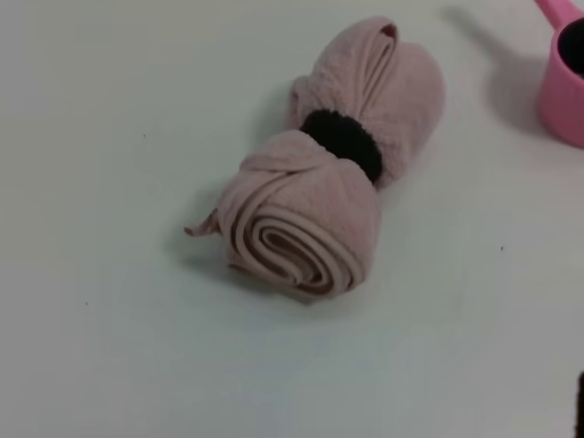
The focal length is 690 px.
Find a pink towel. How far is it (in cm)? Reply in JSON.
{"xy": [297, 216], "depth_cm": 39.7}
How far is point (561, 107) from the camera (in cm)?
50.5
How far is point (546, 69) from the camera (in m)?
0.51
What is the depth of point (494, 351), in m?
0.42
